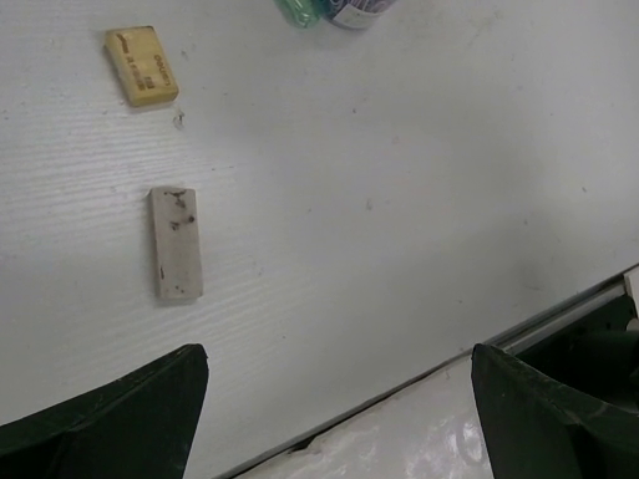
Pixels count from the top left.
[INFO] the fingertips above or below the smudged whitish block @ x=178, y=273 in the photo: below
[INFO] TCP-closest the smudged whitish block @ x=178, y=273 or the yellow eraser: smudged whitish block
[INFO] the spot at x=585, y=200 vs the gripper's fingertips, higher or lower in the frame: higher
